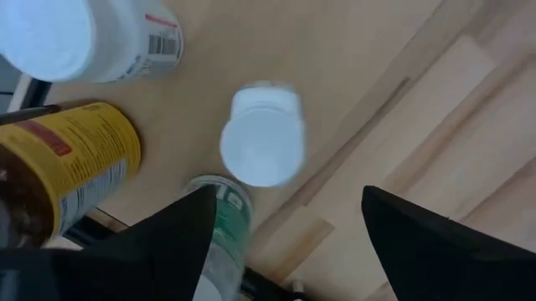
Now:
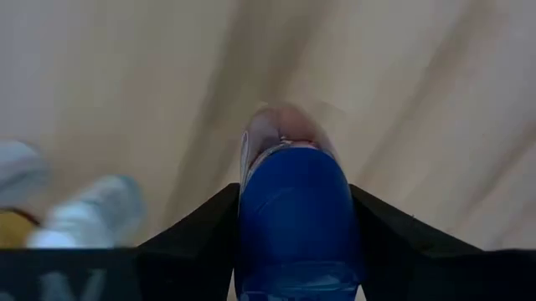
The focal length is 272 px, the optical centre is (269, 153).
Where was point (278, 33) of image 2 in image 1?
out of view
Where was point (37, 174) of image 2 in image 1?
[173, 60]
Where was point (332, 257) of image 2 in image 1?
moved
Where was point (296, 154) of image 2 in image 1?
moved
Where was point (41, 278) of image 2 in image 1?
on the gripper
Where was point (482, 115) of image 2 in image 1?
out of view
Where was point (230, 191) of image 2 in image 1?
on the gripper
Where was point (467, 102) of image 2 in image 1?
out of view
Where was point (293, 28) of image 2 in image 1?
out of view
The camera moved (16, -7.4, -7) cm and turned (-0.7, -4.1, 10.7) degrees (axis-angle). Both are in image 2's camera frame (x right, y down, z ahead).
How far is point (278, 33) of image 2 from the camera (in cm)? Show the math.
In image 1: out of view, so can't triangulate
Estimated depth ~ 25.7 cm
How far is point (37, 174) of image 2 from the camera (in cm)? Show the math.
In image 1: (173, 60)
Lens distortion: small
Corrected for the turn = (173, 60) rotated by (0.7, 4.1, -10.7) degrees = (179, 76)
Parallax in x = 179 - 37 = 142 px
Pixels from centre = 179 - 269 = -90 px
Depth = (focal length * move right - pixels from centre * move ahead) / parallax = (272 * 16 - (-90) * (-7)) / 142 = (4352 - 630) / 142 = 3722 / 142 = 26.2 cm
